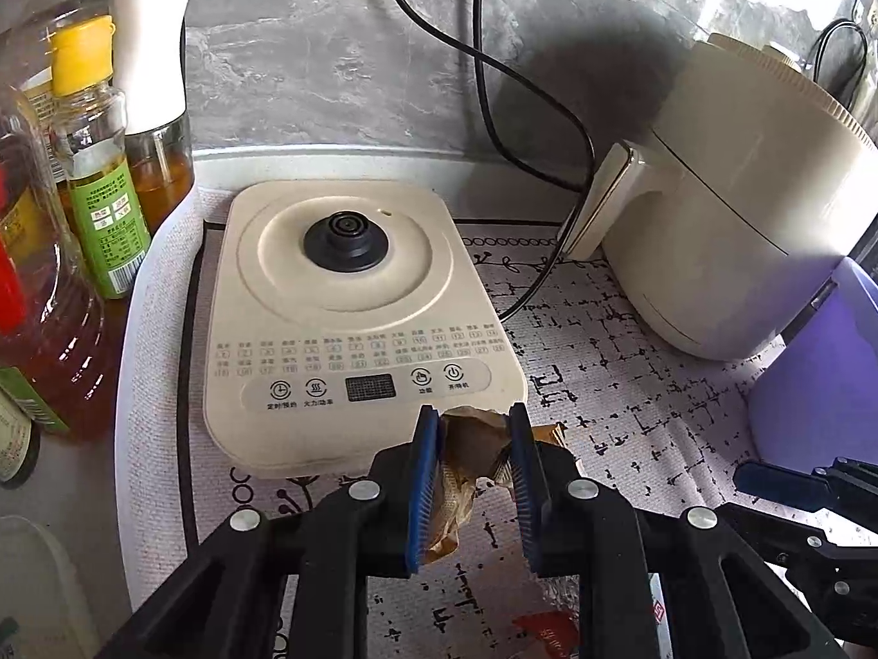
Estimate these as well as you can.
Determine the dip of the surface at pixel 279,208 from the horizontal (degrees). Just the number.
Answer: 2
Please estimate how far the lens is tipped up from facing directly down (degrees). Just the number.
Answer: 41
